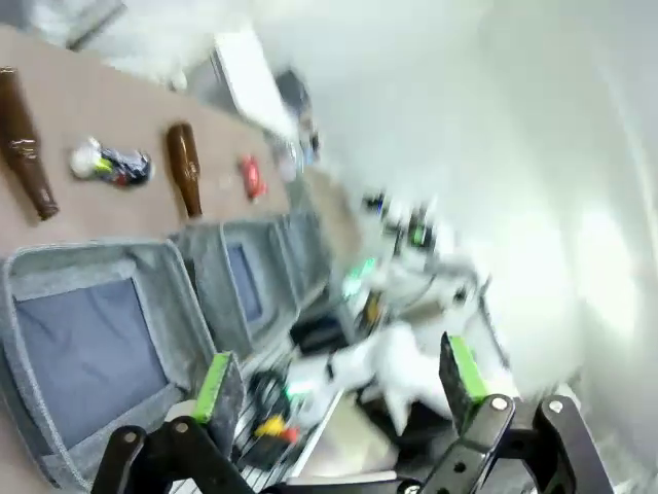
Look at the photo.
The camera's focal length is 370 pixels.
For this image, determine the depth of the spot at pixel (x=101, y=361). 0.37 m
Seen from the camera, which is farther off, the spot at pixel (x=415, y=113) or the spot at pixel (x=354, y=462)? The spot at pixel (x=415, y=113)
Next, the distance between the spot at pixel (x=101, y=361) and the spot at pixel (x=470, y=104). 3.67 m
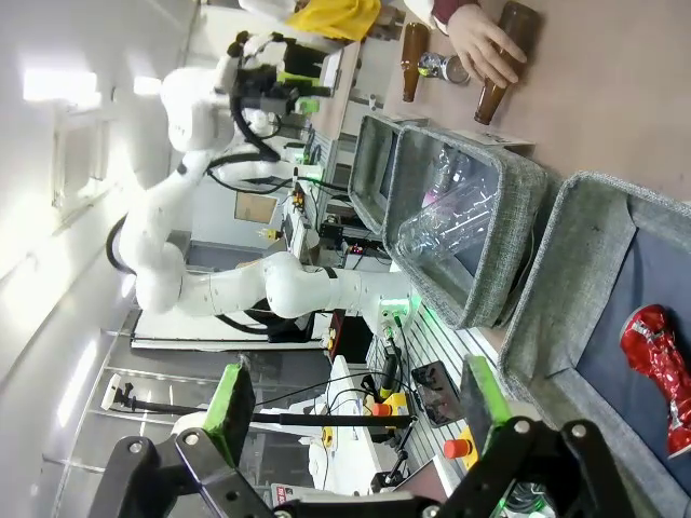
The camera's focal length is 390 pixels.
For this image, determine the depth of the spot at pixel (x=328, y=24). 2.07 m
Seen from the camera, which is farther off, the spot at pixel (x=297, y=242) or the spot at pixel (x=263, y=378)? The spot at pixel (x=263, y=378)
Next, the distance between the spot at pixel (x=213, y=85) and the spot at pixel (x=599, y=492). 0.76 m
